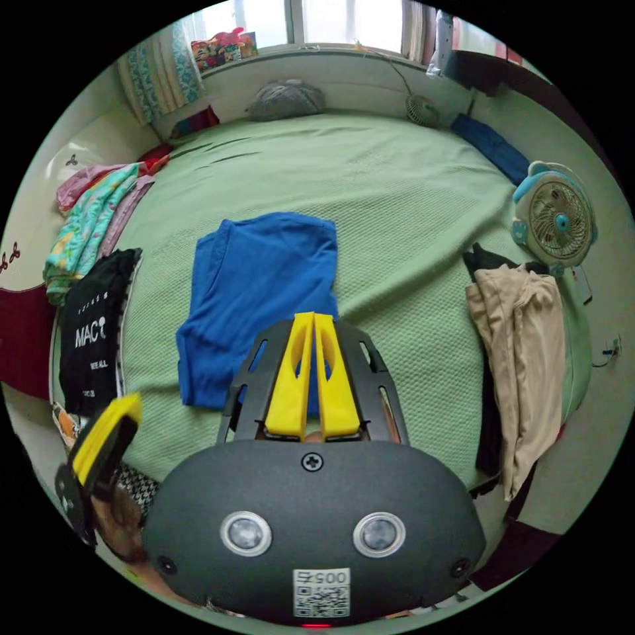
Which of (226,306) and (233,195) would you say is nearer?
(226,306)

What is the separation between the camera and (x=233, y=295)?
24.9cm

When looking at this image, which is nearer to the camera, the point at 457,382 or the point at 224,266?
the point at 457,382

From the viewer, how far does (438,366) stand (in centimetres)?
21.9

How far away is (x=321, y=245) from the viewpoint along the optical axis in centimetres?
26.9

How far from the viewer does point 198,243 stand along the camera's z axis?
0.291 metres

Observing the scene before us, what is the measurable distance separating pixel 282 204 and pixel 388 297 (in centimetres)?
26.6

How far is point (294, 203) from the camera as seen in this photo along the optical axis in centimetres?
31.3

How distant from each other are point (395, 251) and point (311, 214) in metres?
0.159

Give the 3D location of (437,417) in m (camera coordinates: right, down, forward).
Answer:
(0.162, 0.131, 0.201)

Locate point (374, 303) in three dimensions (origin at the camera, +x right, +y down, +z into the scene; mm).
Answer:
(75, -22, 241)

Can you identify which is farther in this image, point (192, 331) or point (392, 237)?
point (392, 237)

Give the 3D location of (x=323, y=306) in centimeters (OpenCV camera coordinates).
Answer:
(0.6, -1.7, 22.7)

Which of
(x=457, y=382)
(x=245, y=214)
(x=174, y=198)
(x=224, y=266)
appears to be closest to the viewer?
(x=457, y=382)

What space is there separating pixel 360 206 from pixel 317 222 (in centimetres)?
10.4

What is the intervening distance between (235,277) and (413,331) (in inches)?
10.54

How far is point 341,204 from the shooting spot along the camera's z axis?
11.98 inches

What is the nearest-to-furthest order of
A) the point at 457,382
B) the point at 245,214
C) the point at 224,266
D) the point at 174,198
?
1. the point at 457,382
2. the point at 224,266
3. the point at 245,214
4. the point at 174,198

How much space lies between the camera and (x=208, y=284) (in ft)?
0.832

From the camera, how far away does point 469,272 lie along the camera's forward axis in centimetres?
25.3

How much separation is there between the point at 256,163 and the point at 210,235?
1.008 feet

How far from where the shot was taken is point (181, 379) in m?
0.212

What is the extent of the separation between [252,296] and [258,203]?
0.719 feet
